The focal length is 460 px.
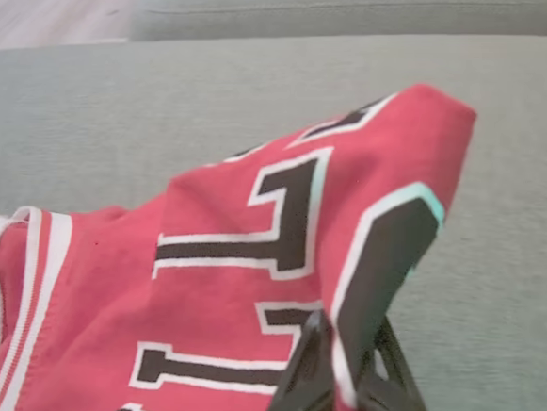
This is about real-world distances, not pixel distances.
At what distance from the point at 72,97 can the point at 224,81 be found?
10.9cm

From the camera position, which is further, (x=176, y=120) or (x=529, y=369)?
(x=176, y=120)

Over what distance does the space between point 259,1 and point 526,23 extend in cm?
28.6

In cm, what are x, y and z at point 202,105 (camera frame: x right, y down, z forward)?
(-4.5, -6.4, 33.1)

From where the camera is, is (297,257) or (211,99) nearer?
(297,257)

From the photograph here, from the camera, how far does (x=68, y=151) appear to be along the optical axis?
314 mm

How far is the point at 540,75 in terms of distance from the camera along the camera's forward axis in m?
0.308

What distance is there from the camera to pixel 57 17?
148.5 cm

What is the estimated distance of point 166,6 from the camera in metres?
0.580

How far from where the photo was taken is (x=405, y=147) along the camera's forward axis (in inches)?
3.61

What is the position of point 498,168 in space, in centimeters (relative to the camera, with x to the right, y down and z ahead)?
(12.2, -2.1, 24.5)

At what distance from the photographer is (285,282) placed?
0.111 meters

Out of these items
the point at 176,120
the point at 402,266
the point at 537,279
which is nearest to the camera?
the point at 402,266

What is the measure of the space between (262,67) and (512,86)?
0.174 m

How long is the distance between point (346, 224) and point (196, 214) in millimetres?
50

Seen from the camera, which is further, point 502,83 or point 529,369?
point 502,83

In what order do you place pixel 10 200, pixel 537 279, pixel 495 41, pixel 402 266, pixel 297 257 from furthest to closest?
pixel 495 41 → pixel 10 200 → pixel 537 279 → pixel 297 257 → pixel 402 266

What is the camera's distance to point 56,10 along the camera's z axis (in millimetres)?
1514

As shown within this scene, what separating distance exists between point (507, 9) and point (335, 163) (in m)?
0.497

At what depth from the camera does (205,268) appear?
0.129 metres

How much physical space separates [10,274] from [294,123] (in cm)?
17.1

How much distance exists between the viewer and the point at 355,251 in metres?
0.088

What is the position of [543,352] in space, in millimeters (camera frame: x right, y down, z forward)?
(110, 59, 171)
